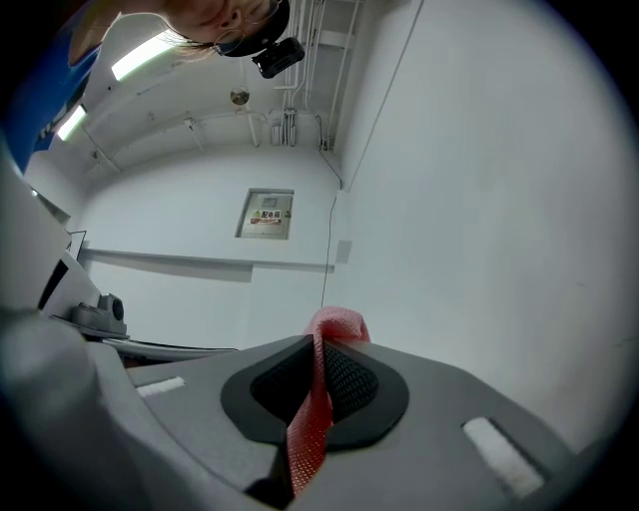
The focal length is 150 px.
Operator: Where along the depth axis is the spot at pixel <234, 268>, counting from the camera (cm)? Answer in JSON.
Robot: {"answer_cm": 126.0}
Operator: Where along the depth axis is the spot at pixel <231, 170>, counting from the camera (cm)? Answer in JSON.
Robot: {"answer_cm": 145.2}
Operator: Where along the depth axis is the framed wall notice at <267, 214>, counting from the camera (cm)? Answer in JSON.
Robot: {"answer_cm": 134.8}
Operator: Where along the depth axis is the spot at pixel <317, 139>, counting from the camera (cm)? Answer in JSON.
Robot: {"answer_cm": 160.0}
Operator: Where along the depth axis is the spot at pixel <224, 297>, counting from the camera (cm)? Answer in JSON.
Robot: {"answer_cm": 117.0}
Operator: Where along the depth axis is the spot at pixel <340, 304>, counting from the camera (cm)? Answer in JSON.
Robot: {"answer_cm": 113.8}
